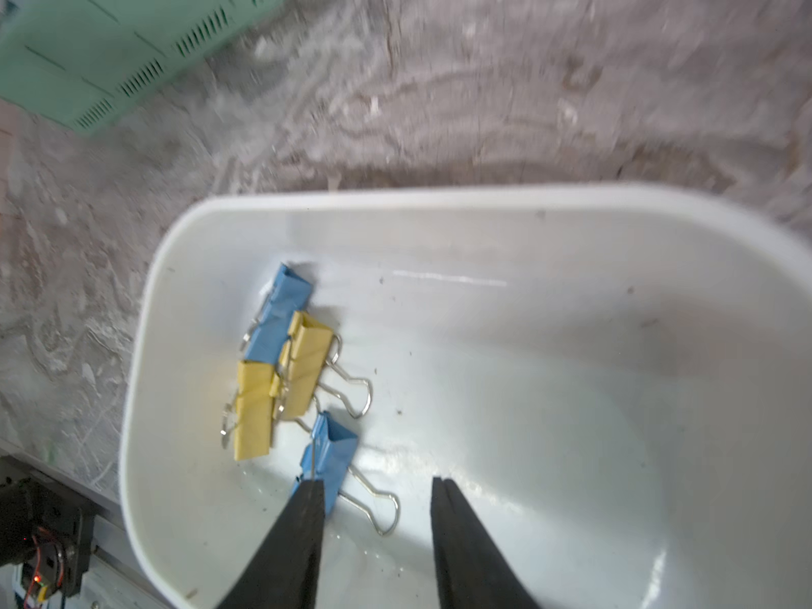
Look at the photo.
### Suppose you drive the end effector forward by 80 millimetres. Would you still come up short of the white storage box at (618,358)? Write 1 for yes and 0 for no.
0

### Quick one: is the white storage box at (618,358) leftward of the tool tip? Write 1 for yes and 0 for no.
0

